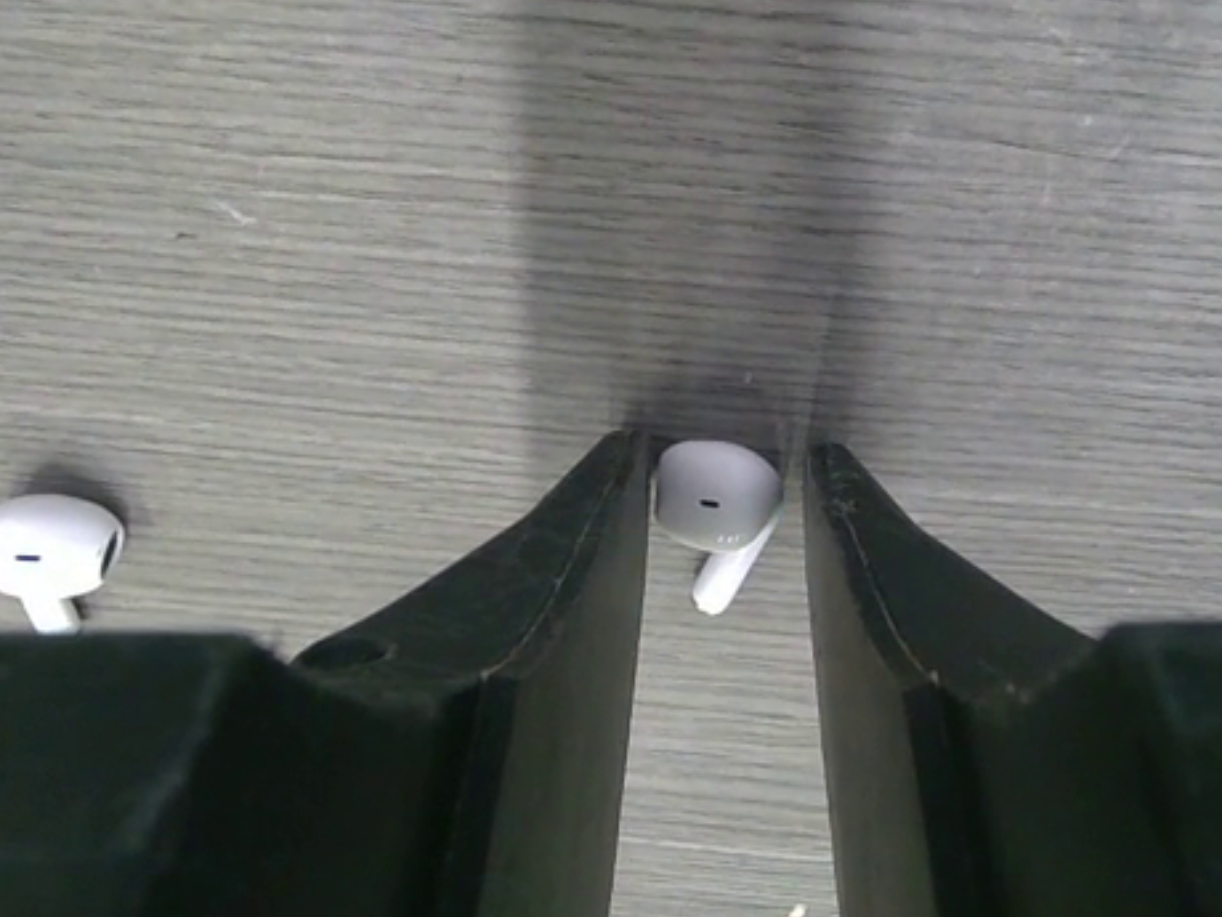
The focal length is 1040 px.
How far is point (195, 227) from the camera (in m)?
0.135
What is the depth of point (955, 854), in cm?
5.8
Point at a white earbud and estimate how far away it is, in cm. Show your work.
Location: (49, 548)
Opposite edges: (18, 595), (72, 498)
Apparent size = sqrt((72 - 18)**2 + (595 - 498)**2) = 111 px
True size ~ 1.5 cm
Distance from the camera = focal length * true size / apparent size = 1040 * 1.5 / 111 = 14.1 cm
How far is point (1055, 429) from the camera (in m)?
0.146
